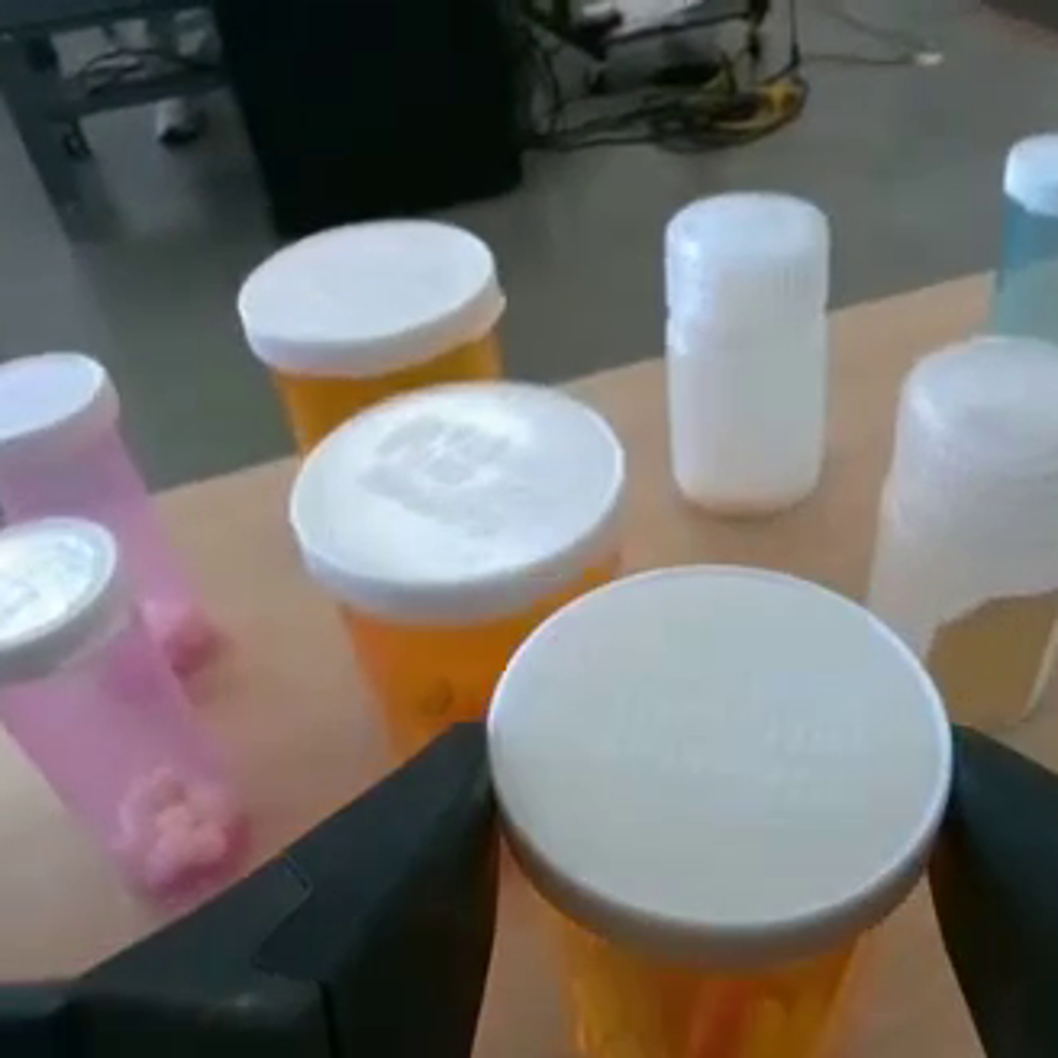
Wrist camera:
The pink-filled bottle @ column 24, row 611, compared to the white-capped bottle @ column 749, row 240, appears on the left side in the image.
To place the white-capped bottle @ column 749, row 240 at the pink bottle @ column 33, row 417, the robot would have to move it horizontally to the left in the image.
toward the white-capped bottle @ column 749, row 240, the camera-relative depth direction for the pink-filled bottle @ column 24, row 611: farther
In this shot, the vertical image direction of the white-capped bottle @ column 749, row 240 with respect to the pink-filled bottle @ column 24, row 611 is up.
